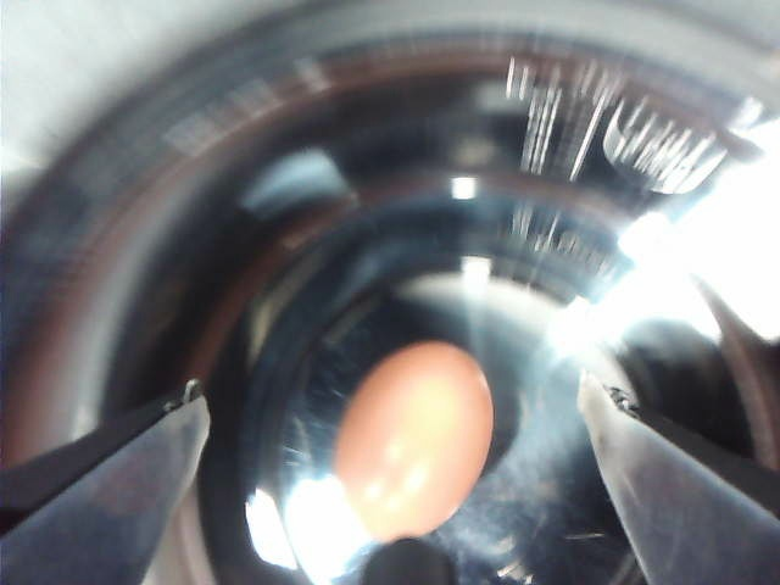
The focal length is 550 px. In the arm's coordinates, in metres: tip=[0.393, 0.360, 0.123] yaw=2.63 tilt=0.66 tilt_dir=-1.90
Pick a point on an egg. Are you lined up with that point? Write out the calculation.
Egg: at (414, 439)
Spot straight below the gripper: (408, 402)
Offset right in the picture ≈ 0.002 m
Offset up in the picture ≈ -0.010 m
Picture right, in the arm's axes = (cos(yaw), sin(yaw)) = (cos(2.63), sin(2.63)) = (-0.872, 0.490)
Picture up, in the arm's axes = (-sin(yaw), cos(yaw)) = (-0.490, -0.872)
Move = offset right × picture right + offset up × picture up = 0.002 × (-0.872, 0.490) + (-0.010) × (-0.490, -0.872) = (0.003, 0.010) m
Target = tip + move = (0.393, 0.360) + (0.003, 0.010) = (0.396, 0.370) m
Distance to move = √(0.003² + 0.010²) = 0.010 m
Lined up (within 0.02 m)? 0.010 < 0.02, so yes
